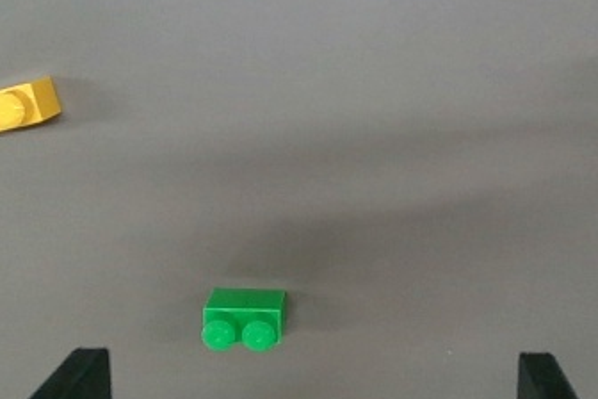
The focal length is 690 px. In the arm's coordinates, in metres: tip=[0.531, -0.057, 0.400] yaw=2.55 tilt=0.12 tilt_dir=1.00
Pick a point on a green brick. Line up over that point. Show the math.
Green brick: pixel (246, 316)
Where the gripper would land: (347, 80)
Offset right in the image ≈ -0.086 m
Offset up in the image ≈ -0.183 m
Image right, in the arm's axes = (cos(yaw), sin(yaw)) = (cos(2.55), sin(2.55)) = (-0.830, 0.558)
Image up, in the arm's axes = (-sin(yaw), cos(yaw)) = (-0.558, -0.830)
Move = offset right · image right + offset up · image up = -0.086 · (-0.830, 0.558) + (-0.183) · (-0.558, -0.830) = (0.173, 0.104) m
New position = tip + move = (0.531, -0.057) + (0.173, 0.104) = (0.704, 0.047) m
Length of the move = √(0.173² + 0.104²) = 0.202 m
Already lined up (within 0.02 m)? 0.202 ≥ 0.02, so no
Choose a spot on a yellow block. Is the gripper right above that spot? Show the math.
Yellow block: pixel (22, 105)
Where the gripper would land: (347, 80)
Offset right in the image ≈ -0.244 m
Offset up in the image ≈ -0.006 m
Image right, in the arm's axes = (cos(yaw), sin(yaw)) = (cos(2.55), sin(2.55)) = (-0.830, 0.558)
Image up, in the arm's axes = (-sin(yaw), cos(yaw)) = (-0.558, -0.830)
Move = offset right · image right + offset up · image up = -0.244 · (-0.830, 0.558) + (-0.006) · (-0.558, -0.830) = (0.206, -0.131) m
New position = tip + move = (0.531, -0.057) + (0.206, -0.131) = (0.737, -0.188) m
Length of the move = √(0.206² + (-0.131)²) = 0.244 m
Lined up (within 0.02 m)? 0.244 ≥ 0.02, so no
